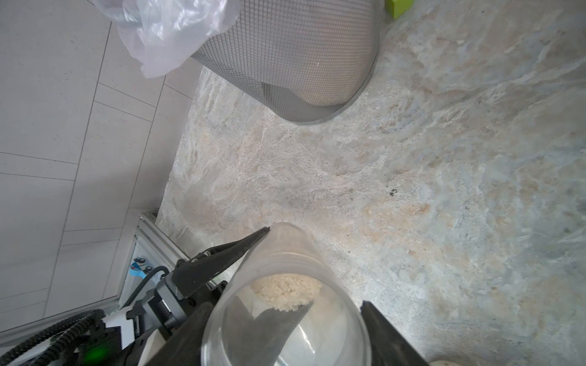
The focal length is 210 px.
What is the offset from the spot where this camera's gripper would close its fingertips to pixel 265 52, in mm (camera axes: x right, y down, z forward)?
(-18, -175, 98)

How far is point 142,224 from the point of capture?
62.4cm

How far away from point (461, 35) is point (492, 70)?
0.06 m

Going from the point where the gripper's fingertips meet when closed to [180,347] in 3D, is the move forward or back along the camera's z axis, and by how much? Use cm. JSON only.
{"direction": "back", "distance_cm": 3.0}

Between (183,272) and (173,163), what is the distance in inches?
22.11

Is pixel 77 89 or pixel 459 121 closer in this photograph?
pixel 459 121

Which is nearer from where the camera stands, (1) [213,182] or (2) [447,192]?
(2) [447,192]

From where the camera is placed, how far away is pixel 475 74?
27.8cm

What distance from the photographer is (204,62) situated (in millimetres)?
213

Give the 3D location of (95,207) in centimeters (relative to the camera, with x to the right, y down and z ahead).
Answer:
(-49.2, 3.1, 53.6)

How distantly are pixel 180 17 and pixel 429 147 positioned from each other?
32.7 cm

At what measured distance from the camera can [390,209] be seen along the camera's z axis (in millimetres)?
318

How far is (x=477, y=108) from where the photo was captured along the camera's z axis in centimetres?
27.5

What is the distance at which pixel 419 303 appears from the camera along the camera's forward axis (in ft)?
0.97

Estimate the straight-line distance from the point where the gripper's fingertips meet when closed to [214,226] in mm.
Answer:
431

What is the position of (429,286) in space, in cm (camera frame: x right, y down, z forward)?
(20.8, 12.3, 29.1)

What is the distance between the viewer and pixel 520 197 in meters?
0.25

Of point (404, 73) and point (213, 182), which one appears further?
point (213, 182)

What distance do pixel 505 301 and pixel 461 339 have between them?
7.0 centimetres

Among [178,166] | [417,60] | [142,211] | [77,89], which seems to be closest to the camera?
[417,60]

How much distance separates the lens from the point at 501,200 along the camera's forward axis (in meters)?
0.26

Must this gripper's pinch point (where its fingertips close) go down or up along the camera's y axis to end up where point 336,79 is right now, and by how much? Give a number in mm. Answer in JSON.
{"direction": "up", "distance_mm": 194}

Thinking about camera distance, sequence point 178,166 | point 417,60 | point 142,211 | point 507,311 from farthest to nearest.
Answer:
point 142,211
point 178,166
point 417,60
point 507,311

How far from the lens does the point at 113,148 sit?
51.3 centimetres

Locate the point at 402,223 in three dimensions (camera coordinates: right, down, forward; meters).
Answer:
(0.180, 0.041, 0.310)

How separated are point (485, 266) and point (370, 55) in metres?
0.31

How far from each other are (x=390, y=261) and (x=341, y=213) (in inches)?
3.89
